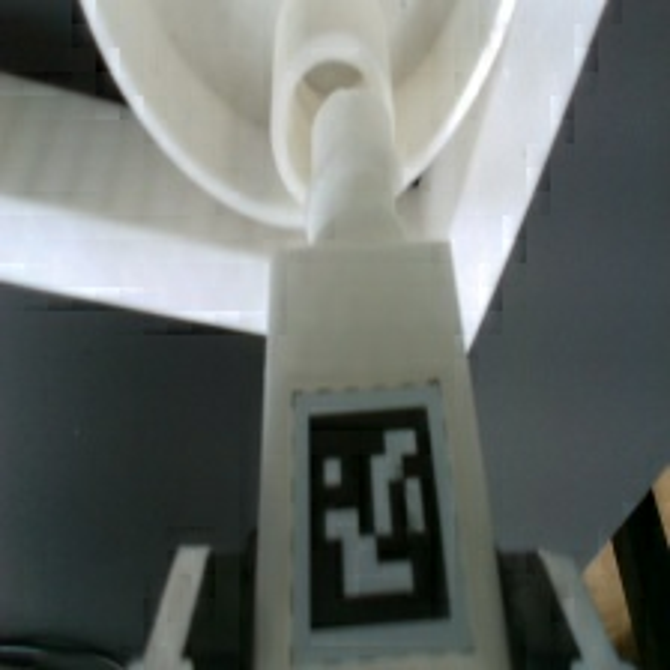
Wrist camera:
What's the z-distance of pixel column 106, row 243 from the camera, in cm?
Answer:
13.9 centimeters.
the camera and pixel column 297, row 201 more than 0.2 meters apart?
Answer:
no
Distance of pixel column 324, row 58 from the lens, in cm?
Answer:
11.6 centimeters from the camera.
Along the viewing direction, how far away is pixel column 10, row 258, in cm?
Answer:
It's about 13.9 centimeters away.
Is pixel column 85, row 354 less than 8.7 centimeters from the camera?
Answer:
no
